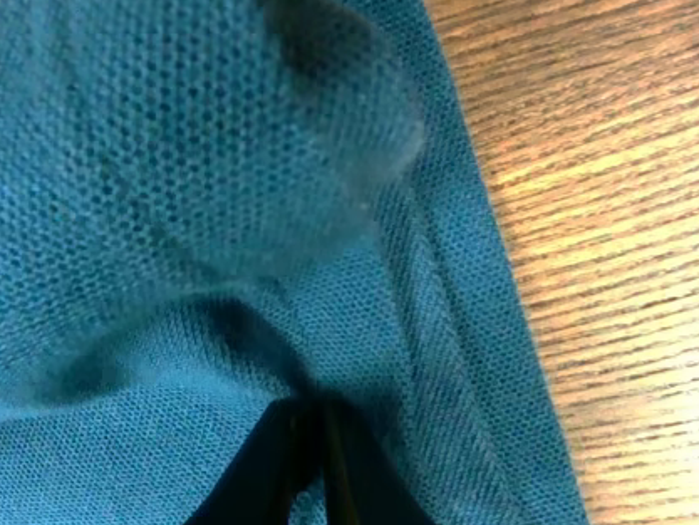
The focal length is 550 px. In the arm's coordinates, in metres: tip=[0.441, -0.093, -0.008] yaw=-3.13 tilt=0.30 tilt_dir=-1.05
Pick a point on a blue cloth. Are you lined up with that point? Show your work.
Blue cloth: at (170, 145)
Where the gripper would land: (310, 425)
Error right in the picture ≈ -0.004 m
Error up in the picture ≈ 0.049 m
Picture right, in the arm's axes = (cos(yaw), sin(yaw)) = (cos(-3.13), sin(-3.13)) = (-1.000, -0.012)
Picture up, in the arm's axes = (-sin(yaw), cos(yaw)) = (0.012, -1.000)
Move = error right × picture right + error up × picture up = -0.004 × (-1.000, -0.012) + 0.049 × (0.012, -1.000) = (0.005, -0.049) m
Target = tip + move = (0.441, -0.093) + (0.005, -0.049) = (0.446, -0.142) m
Distance to move = √(0.005² + (-0.049)²) = 0.049 m
Lined up (within 0.02 m)? 0.049 ≥ 0.02, so no
